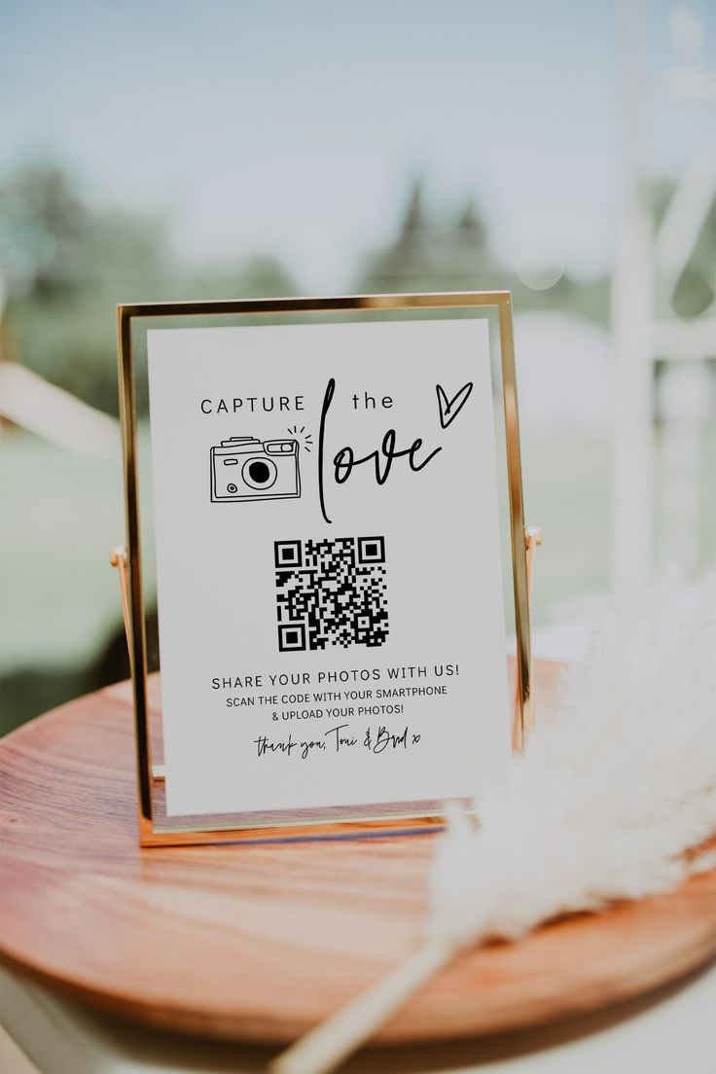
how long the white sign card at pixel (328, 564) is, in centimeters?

17.8 cm.

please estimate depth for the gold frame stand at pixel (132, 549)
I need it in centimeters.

45.6 cm.

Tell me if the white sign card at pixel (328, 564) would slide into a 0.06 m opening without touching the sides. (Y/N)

N.

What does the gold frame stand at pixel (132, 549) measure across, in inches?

6.0 in.

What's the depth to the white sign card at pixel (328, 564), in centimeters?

46.3 cm.

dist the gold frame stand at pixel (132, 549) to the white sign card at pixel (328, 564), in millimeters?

72 mm.

